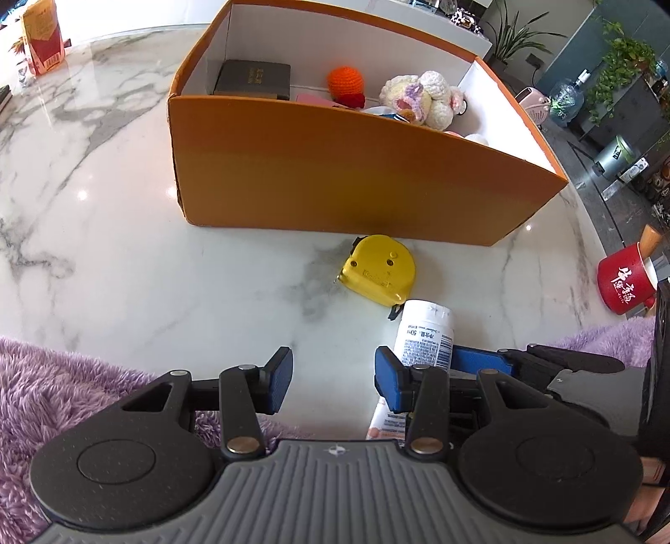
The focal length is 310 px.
Input: I want to know how far the point at (x=203, y=482) is from the camera. (in cm) No need to be exact. Digits only.
Output: 5
Input: Depth of the point at (x=243, y=213) from the viewer (cm)? No need to be exact. Digits only.
Output: 21
Input: Distance from camera: which is greater, the point at (x=244, y=84) or the point at (x=507, y=268)?
Output: point at (x=507, y=268)
Input: Am I right that the point at (x=171, y=383) is closer to the camera than the point at (x=220, y=473), or not? (Y/N)
Output: N.
